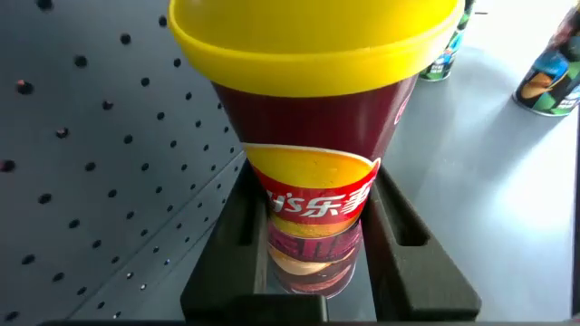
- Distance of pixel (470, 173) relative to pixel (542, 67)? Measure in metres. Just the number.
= 0.171
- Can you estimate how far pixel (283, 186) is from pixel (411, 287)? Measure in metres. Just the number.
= 0.039
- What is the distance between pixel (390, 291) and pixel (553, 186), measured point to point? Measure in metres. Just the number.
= 0.326
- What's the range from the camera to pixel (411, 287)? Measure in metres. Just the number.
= 0.066
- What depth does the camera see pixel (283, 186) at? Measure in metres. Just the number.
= 0.081
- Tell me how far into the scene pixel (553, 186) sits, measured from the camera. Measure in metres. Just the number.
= 0.292
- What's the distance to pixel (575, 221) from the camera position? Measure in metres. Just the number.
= 0.264
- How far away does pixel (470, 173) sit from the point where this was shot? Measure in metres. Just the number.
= 0.312
